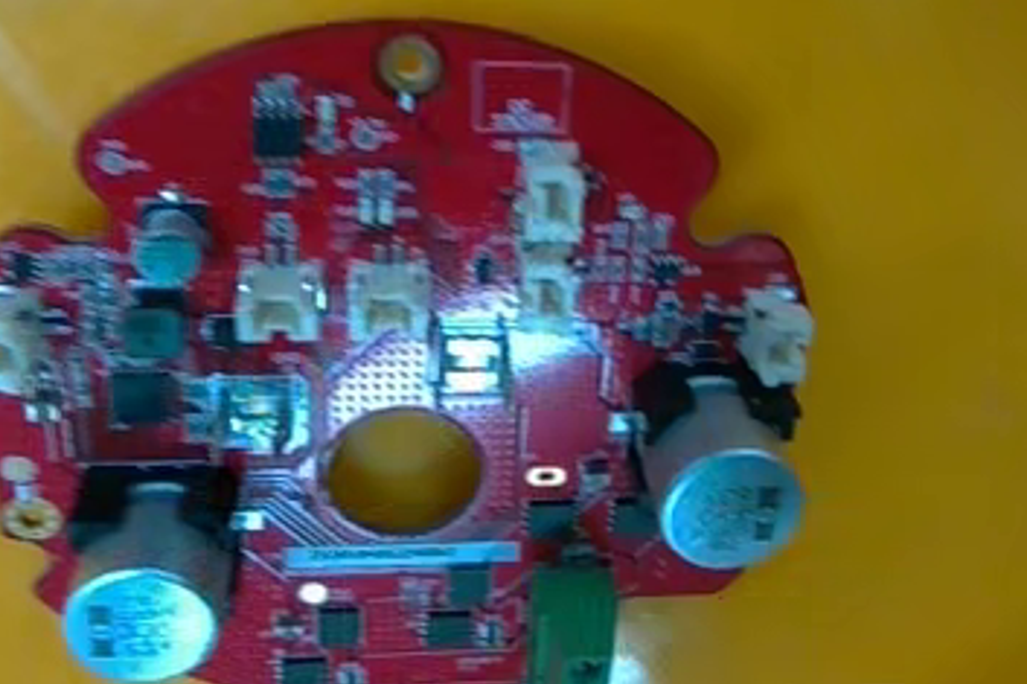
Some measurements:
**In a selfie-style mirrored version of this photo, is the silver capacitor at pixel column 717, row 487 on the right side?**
no

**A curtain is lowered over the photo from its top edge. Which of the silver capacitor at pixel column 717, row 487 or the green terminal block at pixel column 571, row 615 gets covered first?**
the silver capacitor

